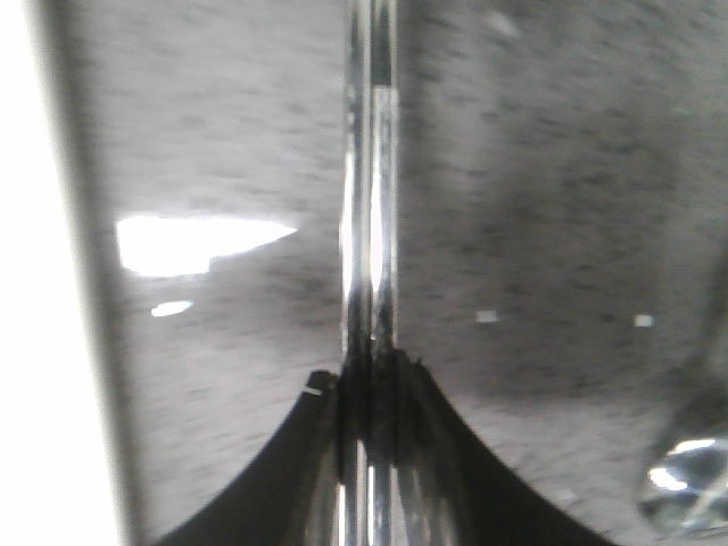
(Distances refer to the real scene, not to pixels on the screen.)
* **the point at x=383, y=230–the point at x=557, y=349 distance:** 60 millimetres
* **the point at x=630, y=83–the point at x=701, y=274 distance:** 50 millimetres
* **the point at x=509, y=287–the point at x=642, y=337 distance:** 37 millimetres
